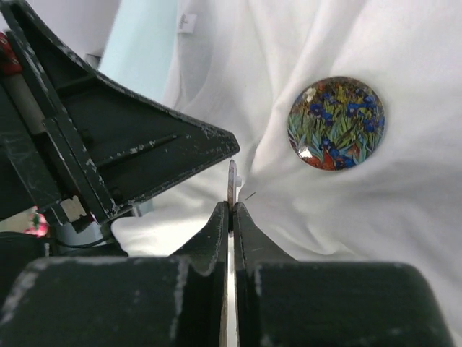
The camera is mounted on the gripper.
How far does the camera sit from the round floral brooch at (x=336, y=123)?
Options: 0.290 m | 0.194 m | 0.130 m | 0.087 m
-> 0.130 m
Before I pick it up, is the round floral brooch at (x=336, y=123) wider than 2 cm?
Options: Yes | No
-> Yes
